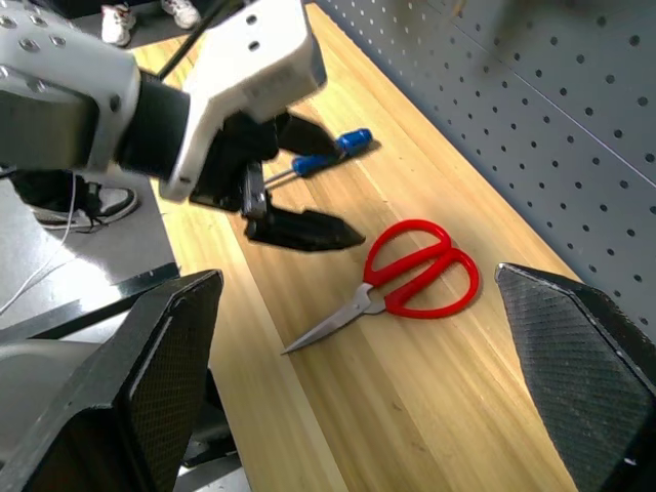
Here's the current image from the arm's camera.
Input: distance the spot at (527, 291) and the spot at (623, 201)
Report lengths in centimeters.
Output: 26.8
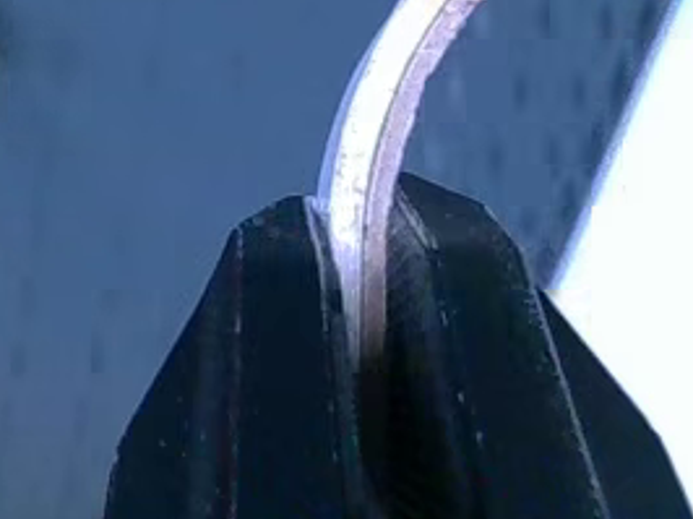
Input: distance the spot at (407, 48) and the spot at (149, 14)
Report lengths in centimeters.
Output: 19.6
